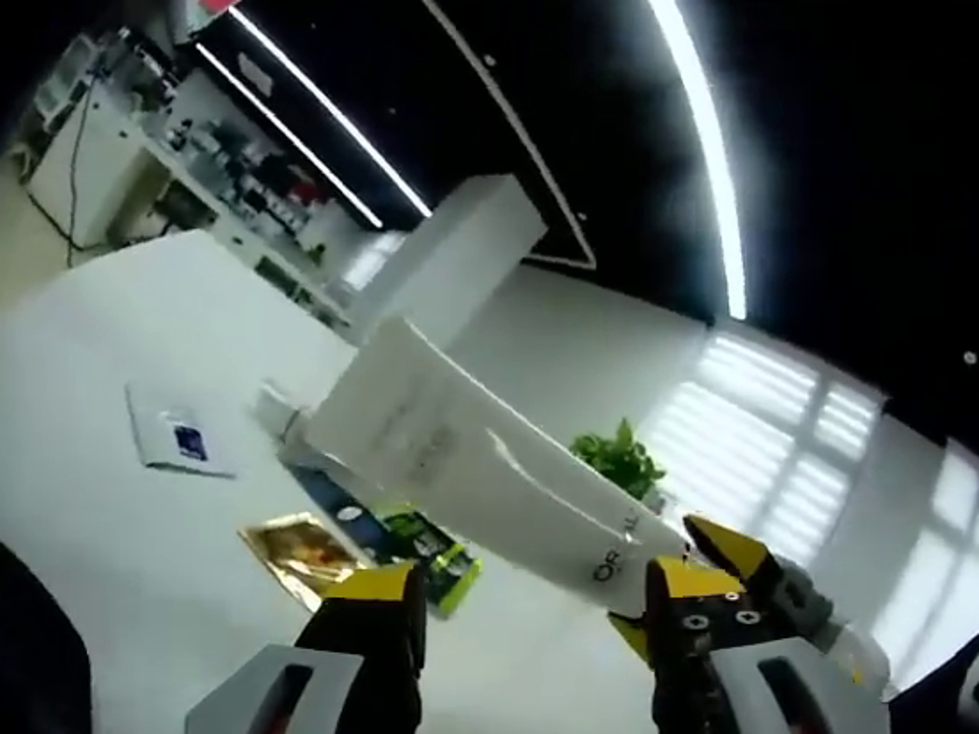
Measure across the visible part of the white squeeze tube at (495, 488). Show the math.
Real size: about 4.6 cm
Edges: (461, 534), (539, 431)
Apparent size = sqrt((539 - 461)^2 + (534 - 431)^2) = 129 px
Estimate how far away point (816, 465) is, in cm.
204.3
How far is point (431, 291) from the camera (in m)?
2.861
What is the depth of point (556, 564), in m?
0.131
